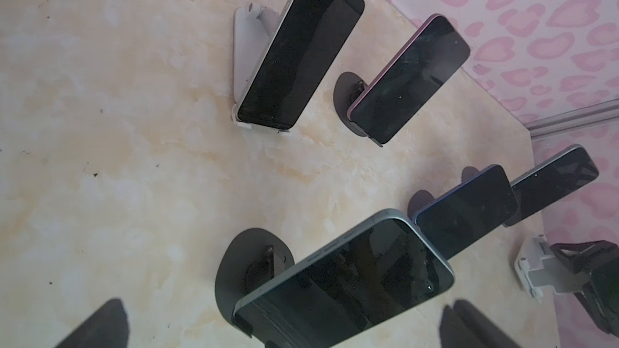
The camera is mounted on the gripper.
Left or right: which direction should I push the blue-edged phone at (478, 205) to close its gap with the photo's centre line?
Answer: Left.
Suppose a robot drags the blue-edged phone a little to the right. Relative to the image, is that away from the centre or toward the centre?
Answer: Away from the centre.
